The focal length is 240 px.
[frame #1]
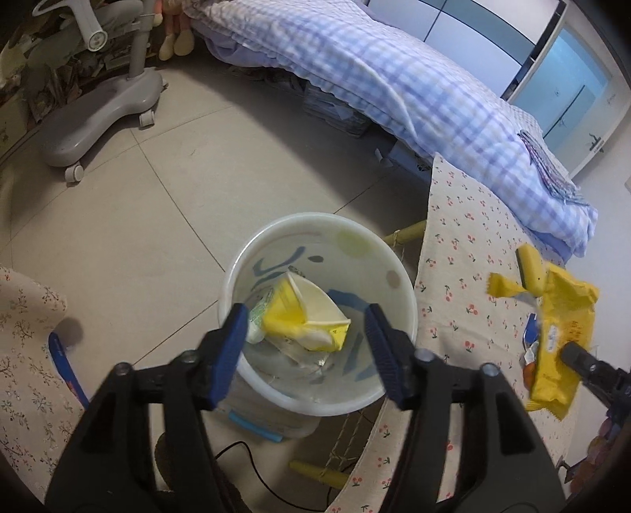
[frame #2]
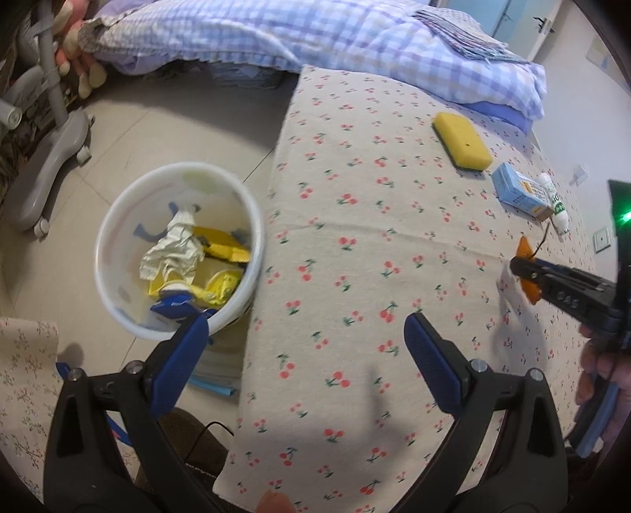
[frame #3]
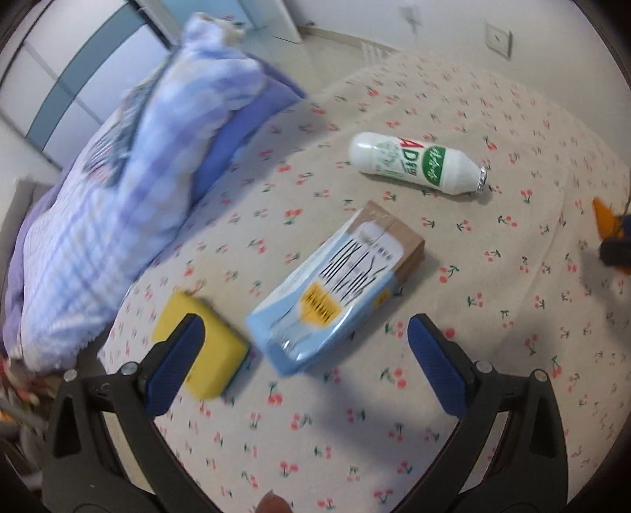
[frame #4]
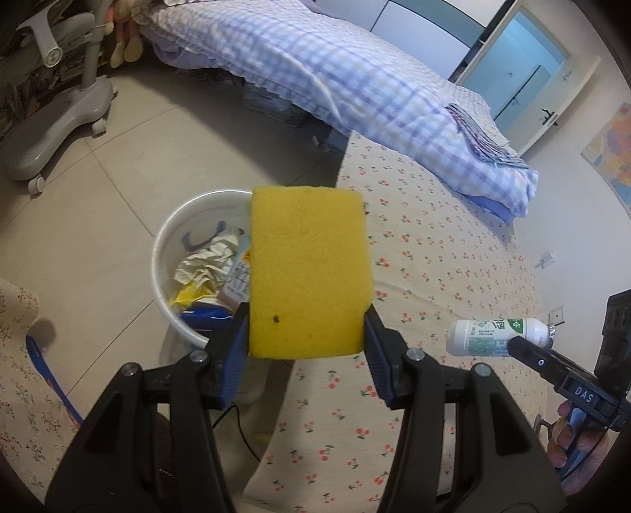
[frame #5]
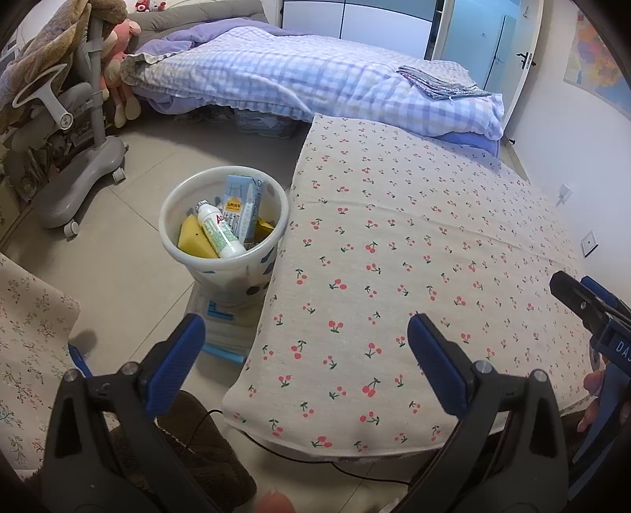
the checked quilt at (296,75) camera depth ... 0.57 metres.
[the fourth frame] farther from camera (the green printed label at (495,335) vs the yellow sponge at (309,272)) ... The green printed label.
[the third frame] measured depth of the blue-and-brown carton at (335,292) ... 0.14 metres.
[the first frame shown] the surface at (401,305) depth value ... 0.23 metres.
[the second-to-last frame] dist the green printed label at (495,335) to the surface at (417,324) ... 0.11 metres.
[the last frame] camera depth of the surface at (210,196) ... 0.39 metres.
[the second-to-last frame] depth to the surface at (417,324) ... 0.26 metres.
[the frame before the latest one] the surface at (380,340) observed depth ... 0.08 metres.
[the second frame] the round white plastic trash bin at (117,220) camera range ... 0.21 metres.
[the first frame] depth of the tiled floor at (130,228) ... 0.48 metres.
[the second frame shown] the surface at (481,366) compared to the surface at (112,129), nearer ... The surface at (481,366).
